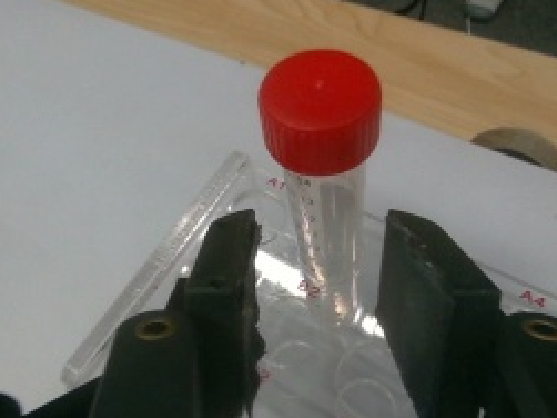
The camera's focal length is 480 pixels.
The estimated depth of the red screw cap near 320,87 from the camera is 8 centimetres.
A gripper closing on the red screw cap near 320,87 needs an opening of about 2 centimetres.
